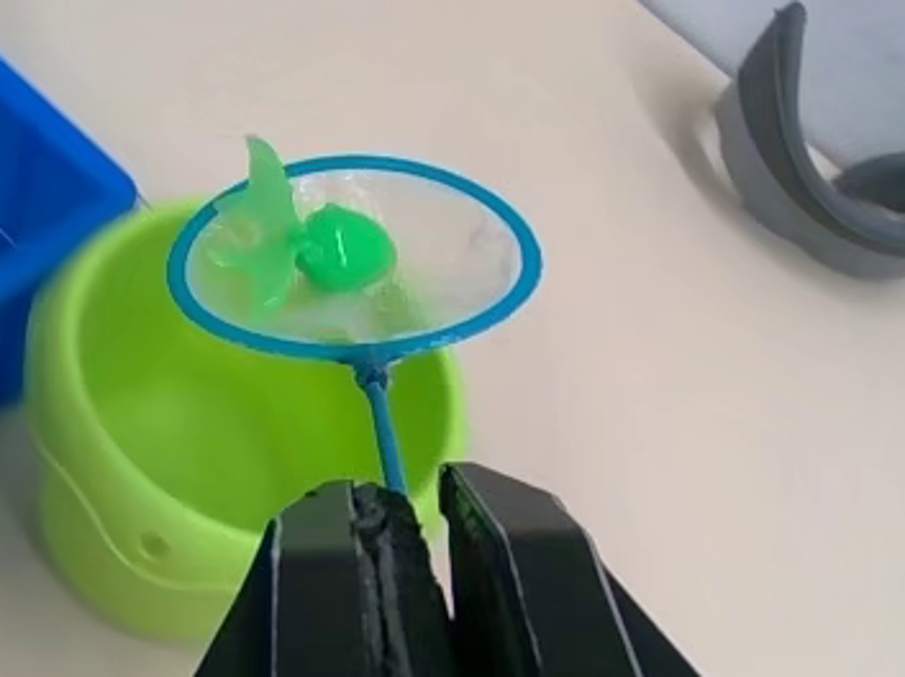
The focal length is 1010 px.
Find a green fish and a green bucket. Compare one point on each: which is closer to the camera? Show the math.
Green fish: at (308, 252), depth ≈ 21.2 cm
Green bucket: at (188, 452), depth ≈ 30.0 cm
Comparison: 21.2 < 30.0
Answer: green fish
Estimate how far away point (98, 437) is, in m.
0.231
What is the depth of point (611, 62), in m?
0.587
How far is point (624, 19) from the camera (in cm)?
61.7
